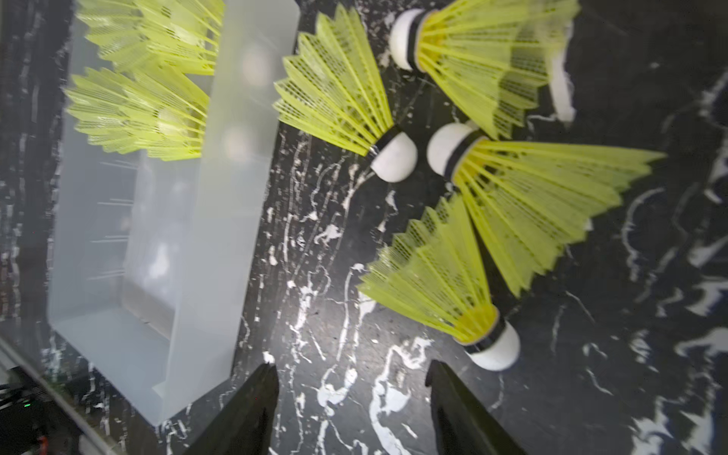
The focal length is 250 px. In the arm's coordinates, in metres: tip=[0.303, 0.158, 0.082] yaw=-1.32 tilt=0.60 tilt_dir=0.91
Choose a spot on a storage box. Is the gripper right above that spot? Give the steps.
Storage box: at (220, 196)
Where the gripper would land: (398, 317)
Gap right in the picture ≈ -0.108 m
Gap up in the picture ≈ 0.070 m
Picture right, in the arm's axes = (cos(yaw), sin(yaw)) = (cos(-1.32), sin(-1.32)) = (0.248, -0.969)
Picture up, in the arm's axes = (-sin(yaw), cos(yaw)) = (0.969, 0.248)
Move = gap right × picture right + gap up × picture up = -0.108 × (0.248, -0.969) + 0.070 × (0.969, 0.248) = (0.041, 0.122) m
Goal = tip + move = (0.303, 0.158) + (0.041, 0.122) = (0.344, 0.280) m
Length of the move = √(0.041² + 0.122²) = 0.129 m
Lined up (within 0.02 m)? 0.129 ≥ 0.02, so no
